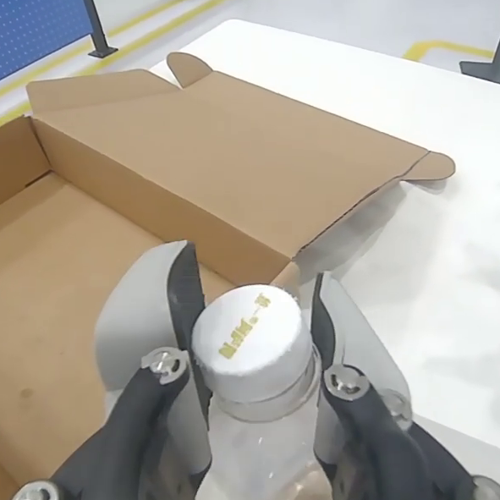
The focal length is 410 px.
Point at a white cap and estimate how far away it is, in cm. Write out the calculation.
Location: (251, 340)
Opposite edges: (229, 292), (276, 395)
Apparent size = √((276 − 229)² + (395 − 292)²) = 113 px
Physical size ≈ 3.3 cm
Depth = focal length × physical size ÷ apparent size = 410 × 3.3 ÷ 113 = 12.0 cm
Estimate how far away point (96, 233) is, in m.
0.38
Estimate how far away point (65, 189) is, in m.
0.41
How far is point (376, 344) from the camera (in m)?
0.11
